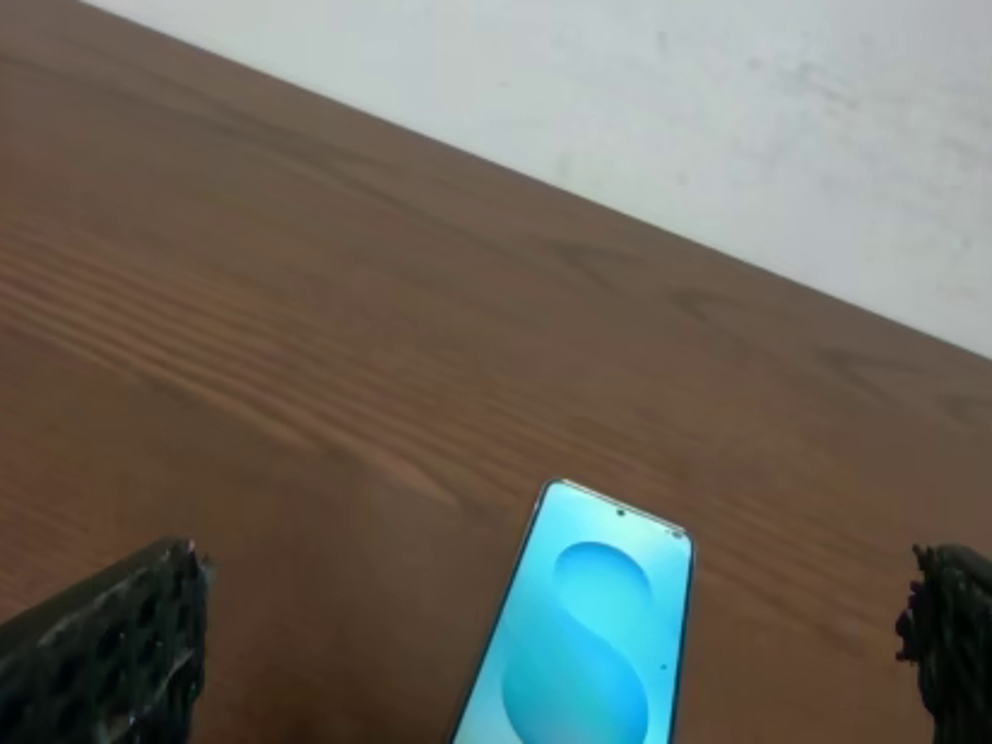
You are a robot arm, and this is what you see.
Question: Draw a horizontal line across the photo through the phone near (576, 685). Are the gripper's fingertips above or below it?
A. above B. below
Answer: A. above

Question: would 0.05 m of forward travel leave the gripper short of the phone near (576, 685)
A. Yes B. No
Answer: A. Yes

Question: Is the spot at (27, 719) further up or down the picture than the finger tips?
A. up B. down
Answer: B. down

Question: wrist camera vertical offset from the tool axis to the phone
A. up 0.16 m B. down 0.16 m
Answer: B. down 0.16 m

